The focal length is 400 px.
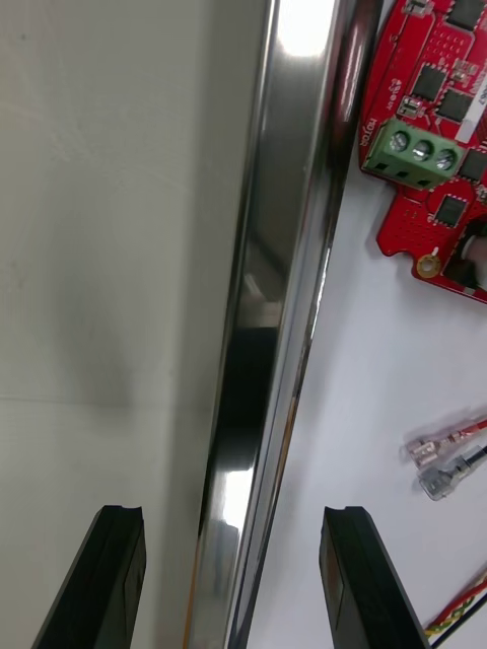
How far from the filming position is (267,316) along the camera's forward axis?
7.4cm

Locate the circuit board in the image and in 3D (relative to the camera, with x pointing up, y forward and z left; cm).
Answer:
(438, 171), at (3.0, 7.9, -4.1)

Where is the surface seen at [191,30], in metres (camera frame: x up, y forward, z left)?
(0.062, 0.084, 0.009)

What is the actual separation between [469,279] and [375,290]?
2.2 cm

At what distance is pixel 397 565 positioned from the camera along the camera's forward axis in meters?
0.147

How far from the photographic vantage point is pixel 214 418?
84mm

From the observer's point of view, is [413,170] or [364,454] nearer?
[413,170]

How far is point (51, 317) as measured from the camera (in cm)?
10.6

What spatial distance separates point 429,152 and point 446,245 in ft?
0.086

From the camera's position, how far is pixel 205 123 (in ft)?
0.298

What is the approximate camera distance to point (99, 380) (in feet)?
0.372

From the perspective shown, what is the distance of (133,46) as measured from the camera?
8.5 centimetres

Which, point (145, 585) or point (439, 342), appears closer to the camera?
point (439, 342)

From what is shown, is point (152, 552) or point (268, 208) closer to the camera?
point (268, 208)

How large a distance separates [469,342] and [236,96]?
90 mm

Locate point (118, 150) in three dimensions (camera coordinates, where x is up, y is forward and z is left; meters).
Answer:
(0.040, 0.092, 0.027)

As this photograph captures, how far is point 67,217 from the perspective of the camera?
9.7 cm

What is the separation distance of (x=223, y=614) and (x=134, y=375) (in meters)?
0.069
